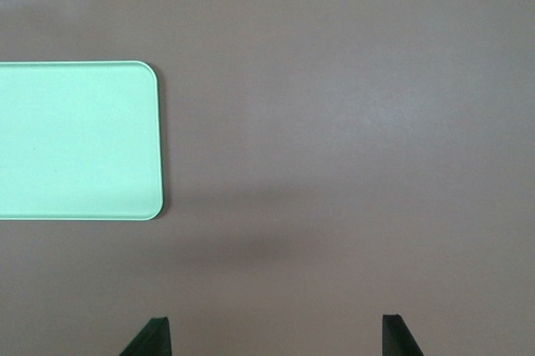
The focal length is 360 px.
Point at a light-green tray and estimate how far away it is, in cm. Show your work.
Pixel: (81, 159)
Edges: (81, 62), (81, 219)
Apparent size = 219 − 62 = 157 px
Physical size ≈ 26.7 cm
Distance from the camera = focal length × physical size / apparent size = 360 × 26.7 / 157 = 61.2 cm
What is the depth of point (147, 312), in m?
0.648
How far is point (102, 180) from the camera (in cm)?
61.9
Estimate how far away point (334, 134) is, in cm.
59.5
